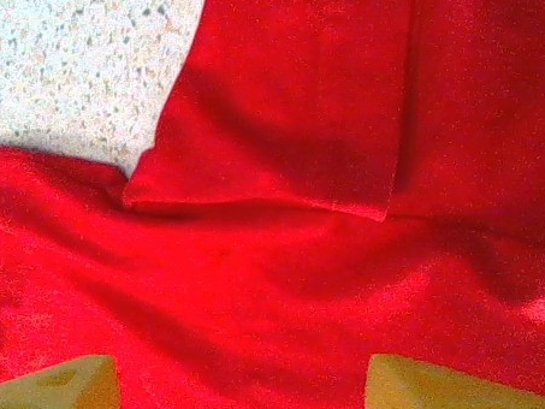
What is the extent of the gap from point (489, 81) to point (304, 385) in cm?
12.3

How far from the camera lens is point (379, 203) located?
0.439 feet

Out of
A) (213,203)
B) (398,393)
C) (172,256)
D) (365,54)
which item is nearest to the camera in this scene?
(398,393)

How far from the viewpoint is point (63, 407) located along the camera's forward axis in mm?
67

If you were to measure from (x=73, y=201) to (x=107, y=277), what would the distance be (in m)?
0.037

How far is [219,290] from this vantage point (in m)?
0.181

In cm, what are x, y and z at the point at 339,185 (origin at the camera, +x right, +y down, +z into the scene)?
(1.9, -0.5, 13.8)

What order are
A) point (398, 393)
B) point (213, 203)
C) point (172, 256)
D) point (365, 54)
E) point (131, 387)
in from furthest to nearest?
point (131, 387), point (172, 256), point (213, 203), point (365, 54), point (398, 393)

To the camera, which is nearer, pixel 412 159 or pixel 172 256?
pixel 412 159

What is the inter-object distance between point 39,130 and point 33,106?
11 millimetres

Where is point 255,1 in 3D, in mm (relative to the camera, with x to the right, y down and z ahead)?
(-5, -58, 134)

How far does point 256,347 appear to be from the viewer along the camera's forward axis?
0.184 meters

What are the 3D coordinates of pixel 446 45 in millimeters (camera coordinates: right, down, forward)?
(43, -40, 121)

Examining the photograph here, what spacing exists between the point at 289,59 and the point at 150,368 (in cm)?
15.8

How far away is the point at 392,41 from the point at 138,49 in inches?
3.70

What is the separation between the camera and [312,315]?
166 millimetres

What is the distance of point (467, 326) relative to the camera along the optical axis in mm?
139

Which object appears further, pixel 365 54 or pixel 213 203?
pixel 213 203

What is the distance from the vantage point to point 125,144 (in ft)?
0.621

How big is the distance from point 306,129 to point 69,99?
0.375 ft

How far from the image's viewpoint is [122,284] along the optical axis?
0.205 meters

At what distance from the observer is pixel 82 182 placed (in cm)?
19.5

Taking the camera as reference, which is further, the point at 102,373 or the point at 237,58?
the point at 237,58
